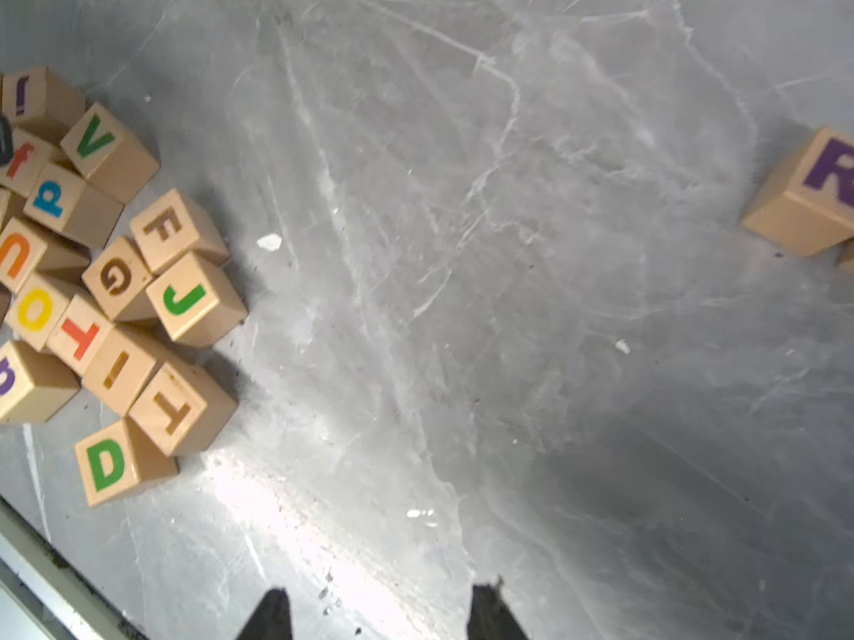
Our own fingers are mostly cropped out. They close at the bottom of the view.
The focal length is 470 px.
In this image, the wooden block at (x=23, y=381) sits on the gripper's left.
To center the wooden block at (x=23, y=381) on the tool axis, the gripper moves 17.3 centimetres to the left and 2.9 centimetres down.
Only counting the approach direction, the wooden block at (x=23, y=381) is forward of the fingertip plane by 13.7 centimetres.
